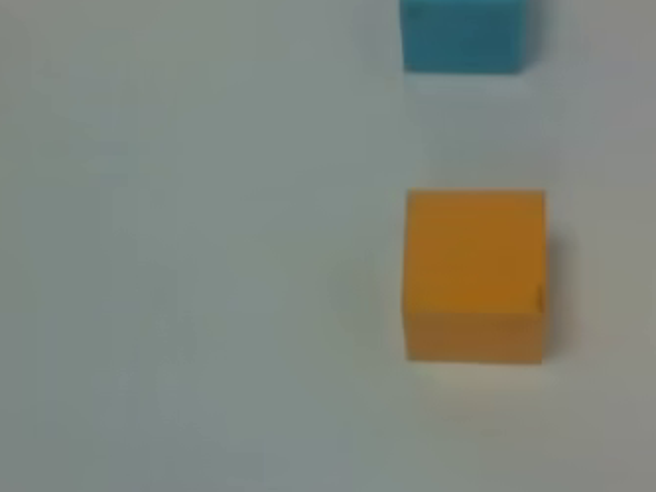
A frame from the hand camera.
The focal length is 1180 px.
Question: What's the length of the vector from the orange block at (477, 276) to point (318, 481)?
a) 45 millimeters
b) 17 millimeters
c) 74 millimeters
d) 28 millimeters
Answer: c

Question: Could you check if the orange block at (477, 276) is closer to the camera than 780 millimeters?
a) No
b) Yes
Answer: b

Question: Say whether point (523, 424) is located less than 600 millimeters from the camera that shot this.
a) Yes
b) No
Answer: a

